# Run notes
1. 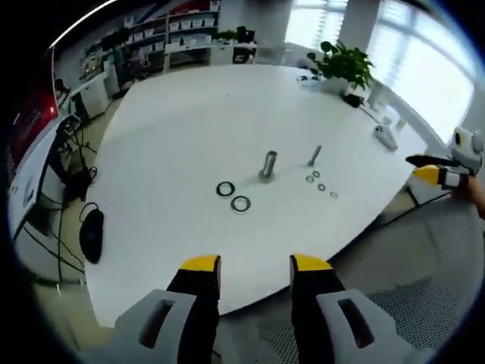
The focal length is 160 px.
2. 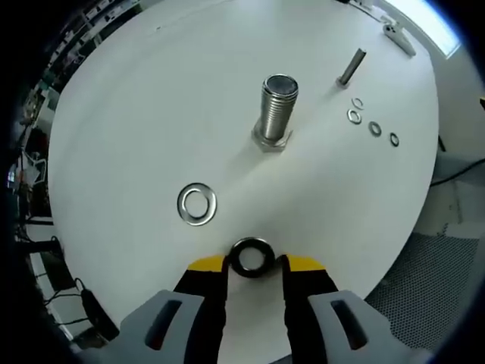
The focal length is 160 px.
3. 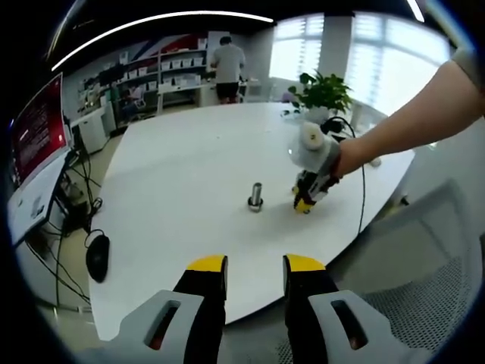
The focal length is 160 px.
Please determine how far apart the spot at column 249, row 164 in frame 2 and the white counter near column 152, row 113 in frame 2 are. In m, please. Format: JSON {"estimate_m": 0.13}
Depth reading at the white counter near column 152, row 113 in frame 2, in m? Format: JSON {"estimate_m": 0.14}
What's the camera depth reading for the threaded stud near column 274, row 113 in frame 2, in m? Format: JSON {"estimate_m": 0.09}
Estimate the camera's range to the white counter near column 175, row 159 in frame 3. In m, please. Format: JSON {"estimate_m": 0.50}
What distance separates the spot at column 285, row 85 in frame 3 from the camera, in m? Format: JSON {"estimate_m": 3.15}
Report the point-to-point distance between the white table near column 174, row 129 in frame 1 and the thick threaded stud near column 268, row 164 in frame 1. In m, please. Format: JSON {"estimate_m": 0.29}
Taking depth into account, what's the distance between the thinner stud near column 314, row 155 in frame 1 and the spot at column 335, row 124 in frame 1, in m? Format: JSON {"estimate_m": 0.29}
